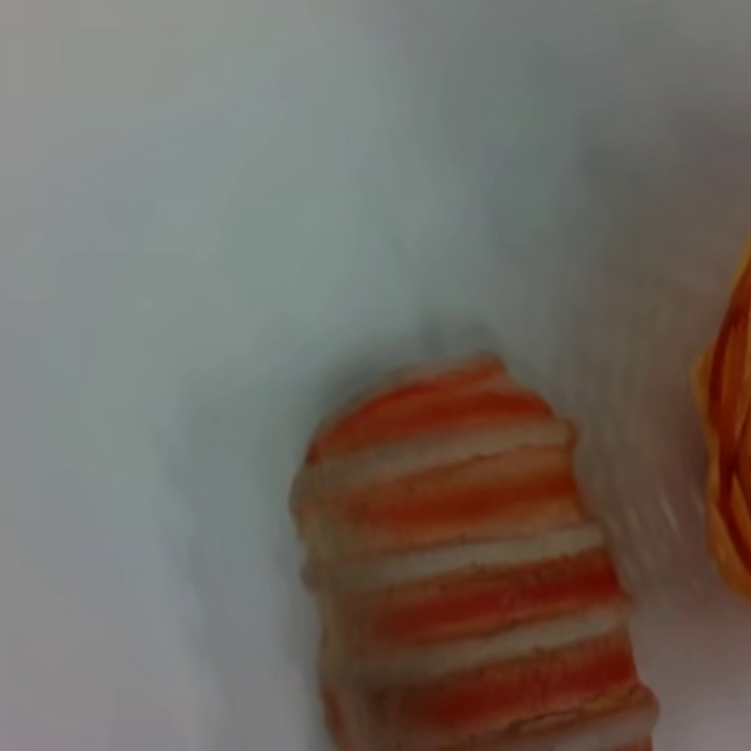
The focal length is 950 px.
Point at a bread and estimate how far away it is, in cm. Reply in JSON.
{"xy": [467, 546], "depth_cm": 17.4}
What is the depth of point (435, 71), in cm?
23.7
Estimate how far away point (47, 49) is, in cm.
22.2
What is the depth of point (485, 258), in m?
0.228
